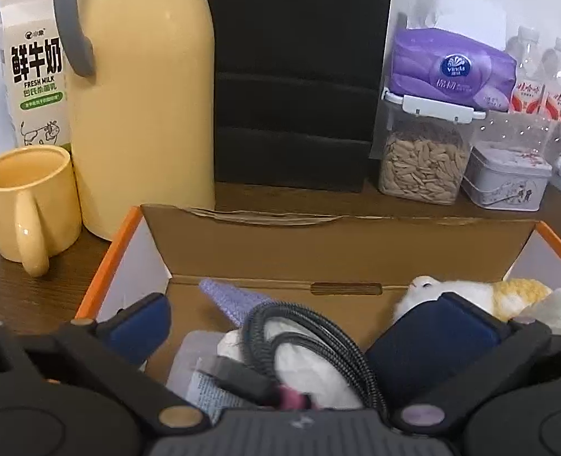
The image puts the black paper bag at x=300, y=46 at a depth of 40.3 cm.
In this image, the depth of the yellow thermos jug at x=139, y=73 is roughly 28.6 cm.
From the yellow mug at x=29, y=201 to the milk carton at x=34, y=68 it is 17.6 cm.
From the camera's viewpoint, the closer of the yellow mug at x=29, y=201 and the milk carton at x=34, y=68 is the yellow mug.
The depth of the orange-edged cardboard box at x=334, y=223 is 29.7 cm.
The straight-line distance between the orange-edged cardboard box at x=334, y=223 and the black paper bag at x=300, y=46 is 21.5 cm.
From the lens, the point at x=297, y=230 is about 30.0 cm away.
The depth of the point at x=12, y=1 is 32.5 cm.
